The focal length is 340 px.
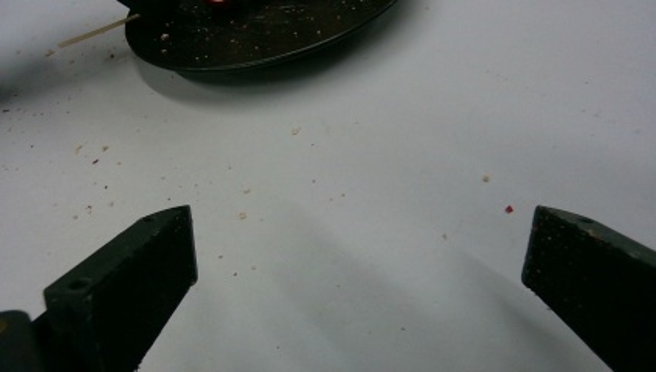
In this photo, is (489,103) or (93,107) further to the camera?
(93,107)

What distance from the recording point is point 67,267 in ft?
0.487

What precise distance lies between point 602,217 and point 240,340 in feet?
0.440

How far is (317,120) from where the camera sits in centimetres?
17.4

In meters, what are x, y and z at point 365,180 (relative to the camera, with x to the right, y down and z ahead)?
(0.017, -0.002, 0.146)

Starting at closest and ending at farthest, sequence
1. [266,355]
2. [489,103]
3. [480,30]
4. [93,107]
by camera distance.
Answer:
1. [266,355]
2. [489,103]
3. [480,30]
4. [93,107]

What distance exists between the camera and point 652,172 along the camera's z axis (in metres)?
0.123

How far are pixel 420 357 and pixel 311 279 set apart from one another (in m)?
0.044

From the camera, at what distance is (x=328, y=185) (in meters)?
0.149

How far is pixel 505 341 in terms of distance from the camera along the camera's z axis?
0.333 ft

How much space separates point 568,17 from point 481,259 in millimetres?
155

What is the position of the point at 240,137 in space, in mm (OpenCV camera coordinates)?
(-46, -26, 178)

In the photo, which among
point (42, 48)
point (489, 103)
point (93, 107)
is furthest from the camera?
point (42, 48)

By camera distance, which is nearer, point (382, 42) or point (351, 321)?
point (351, 321)

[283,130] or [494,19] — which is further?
[494,19]

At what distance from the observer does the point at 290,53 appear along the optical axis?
172mm

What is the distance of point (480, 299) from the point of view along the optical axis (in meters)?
0.110

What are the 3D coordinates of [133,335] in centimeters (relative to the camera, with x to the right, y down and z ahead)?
(-3.7, 2.9, 6.4)

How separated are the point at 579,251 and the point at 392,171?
8.2 cm

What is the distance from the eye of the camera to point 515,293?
0.109 meters

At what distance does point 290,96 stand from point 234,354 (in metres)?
0.131

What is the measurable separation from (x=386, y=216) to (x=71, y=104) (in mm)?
229

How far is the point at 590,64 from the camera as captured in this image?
0.160 metres
